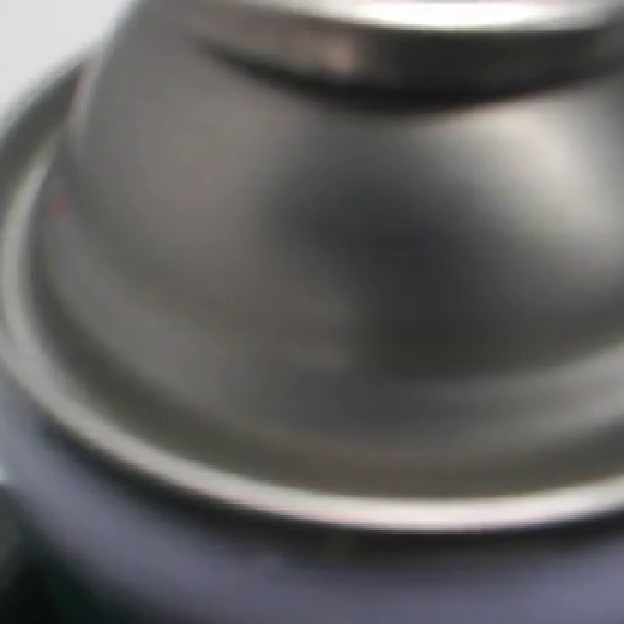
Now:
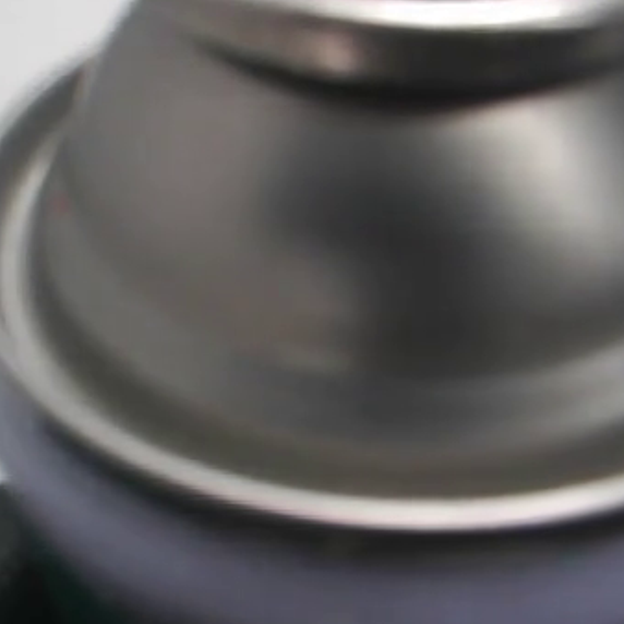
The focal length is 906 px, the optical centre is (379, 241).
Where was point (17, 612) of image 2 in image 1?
on the gripper
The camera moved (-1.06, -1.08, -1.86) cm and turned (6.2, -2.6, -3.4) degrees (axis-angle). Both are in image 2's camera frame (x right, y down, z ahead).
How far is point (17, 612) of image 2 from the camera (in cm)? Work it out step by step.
Match in image 1: it moves with the camera, so can't triangulate
Estimated depth ~ 7.5 cm
